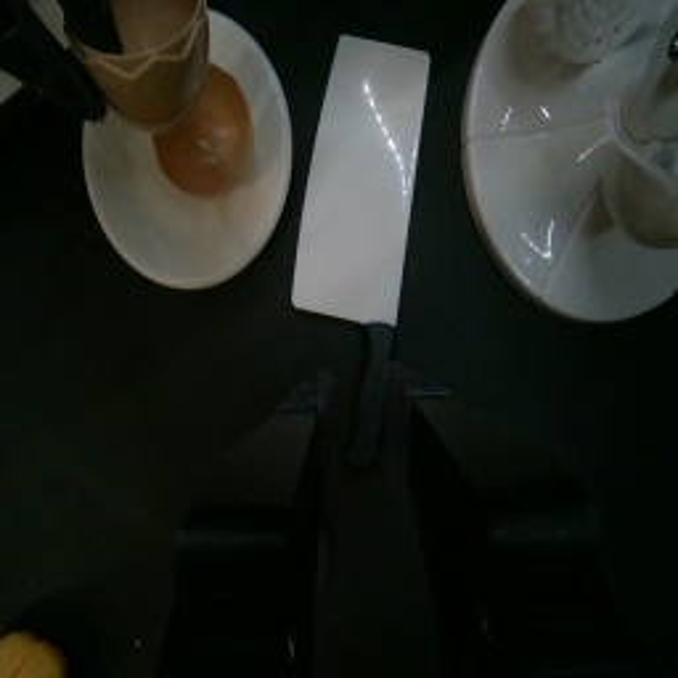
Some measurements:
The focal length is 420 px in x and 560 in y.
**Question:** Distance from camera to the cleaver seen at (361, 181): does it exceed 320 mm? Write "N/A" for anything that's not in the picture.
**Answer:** no

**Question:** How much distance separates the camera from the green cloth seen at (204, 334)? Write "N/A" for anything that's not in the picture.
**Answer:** N/A

